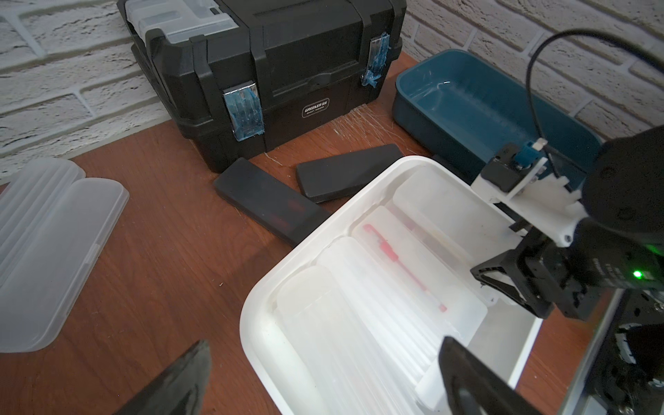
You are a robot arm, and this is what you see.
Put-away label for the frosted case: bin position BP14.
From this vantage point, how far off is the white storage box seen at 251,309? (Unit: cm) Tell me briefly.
24.3 centimetres from the camera.
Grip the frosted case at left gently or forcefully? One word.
Gently
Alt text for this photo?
A robot arm reaches over a white bin of frosted plastic cases on a wooden table, near a black toolbox and a teal bin.
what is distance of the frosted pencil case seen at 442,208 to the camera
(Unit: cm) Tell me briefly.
About 35.3 centimetres.
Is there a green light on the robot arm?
Yes, a small green light is glowing on the arm at the right.
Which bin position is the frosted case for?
Bin position BP14
